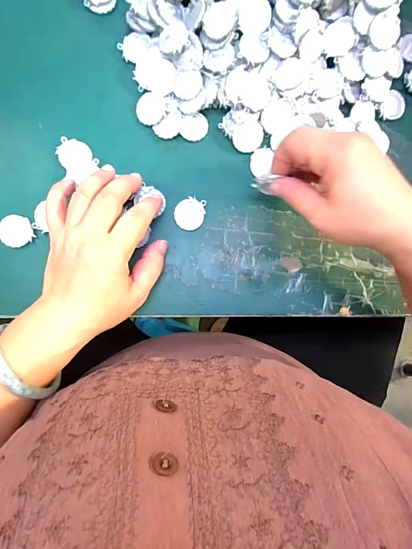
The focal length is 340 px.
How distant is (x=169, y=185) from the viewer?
12.25 inches

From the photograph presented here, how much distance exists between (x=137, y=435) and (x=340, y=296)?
0.224 meters

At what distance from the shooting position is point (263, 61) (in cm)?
30.8

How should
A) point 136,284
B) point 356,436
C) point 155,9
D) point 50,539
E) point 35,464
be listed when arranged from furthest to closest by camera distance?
1. point 155,9
2. point 136,284
3. point 356,436
4. point 35,464
5. point 50,539

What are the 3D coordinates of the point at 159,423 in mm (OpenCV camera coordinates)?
(-27, 85, 188)

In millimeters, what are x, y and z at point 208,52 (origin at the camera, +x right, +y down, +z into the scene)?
(2, -193, 302)

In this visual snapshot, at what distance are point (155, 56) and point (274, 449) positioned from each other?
1.087ft

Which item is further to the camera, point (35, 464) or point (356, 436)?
point (356, 436)

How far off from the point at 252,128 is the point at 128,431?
26.9cm

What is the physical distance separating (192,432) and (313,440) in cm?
6.8

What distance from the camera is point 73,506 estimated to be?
145 mm

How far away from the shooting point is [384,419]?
22.1cm

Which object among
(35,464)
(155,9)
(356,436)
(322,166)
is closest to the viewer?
(35,464)

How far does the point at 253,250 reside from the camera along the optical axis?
314 millimetres

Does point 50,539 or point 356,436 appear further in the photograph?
point 356,436

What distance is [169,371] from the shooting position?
239mm

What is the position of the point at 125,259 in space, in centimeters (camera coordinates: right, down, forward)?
(-6.1, -1.1, 25.5)

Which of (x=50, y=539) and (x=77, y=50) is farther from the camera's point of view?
(x=77, y=50)

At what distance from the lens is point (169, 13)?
0.310m

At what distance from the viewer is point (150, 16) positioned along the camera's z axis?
308mm

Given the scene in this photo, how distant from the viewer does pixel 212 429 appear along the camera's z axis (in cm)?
19.2

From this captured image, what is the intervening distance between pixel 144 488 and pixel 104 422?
45 mm

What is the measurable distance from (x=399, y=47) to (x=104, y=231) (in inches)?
13.31
